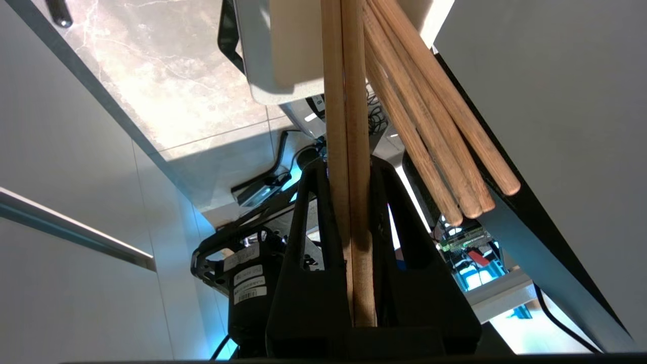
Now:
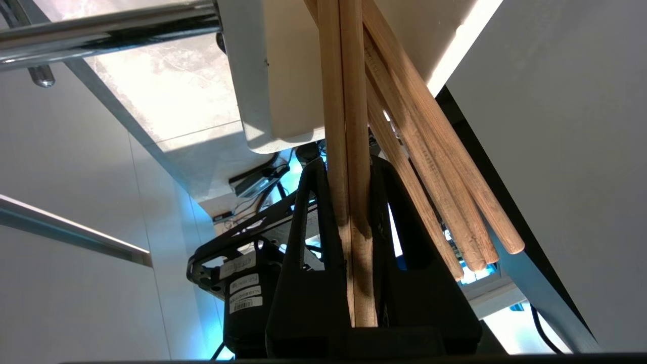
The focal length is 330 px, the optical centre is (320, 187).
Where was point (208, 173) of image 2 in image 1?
[210, 182]
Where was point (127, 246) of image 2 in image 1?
[131, 249]
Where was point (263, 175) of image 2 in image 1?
[264, 184]
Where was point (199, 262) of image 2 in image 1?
[203, 254]
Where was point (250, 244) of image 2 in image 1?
[254, 235]
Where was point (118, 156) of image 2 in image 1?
[122, 163]
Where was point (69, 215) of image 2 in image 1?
[74, 216]
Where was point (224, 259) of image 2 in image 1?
[228, 251]
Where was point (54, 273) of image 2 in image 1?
[60, 271]
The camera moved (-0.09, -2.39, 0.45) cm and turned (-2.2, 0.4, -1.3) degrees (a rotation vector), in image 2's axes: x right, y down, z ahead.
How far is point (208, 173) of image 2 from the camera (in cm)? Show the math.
Match in image 1: (210, 182)
Lens distortion: small
With the camera's turn undone = (210, 182) rotated by (2.2, -0.4, 1.3) degrees = (208, 167)
Parallax in y = 167 − 173 = -6 px, too small to triangulate
Depth ≈ 134.7 cm
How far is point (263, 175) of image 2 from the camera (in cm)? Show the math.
Match in image 1: (264, 184)
Lens distortion: small
With the camera's turn undone = (264, 184) rotated by (2.2, -0.4, 1.3) degrees = (262, 170)
Parallax in y = 170 − 175 = -5 px, too small to triangulate
Depth ≈ 149.6 cm
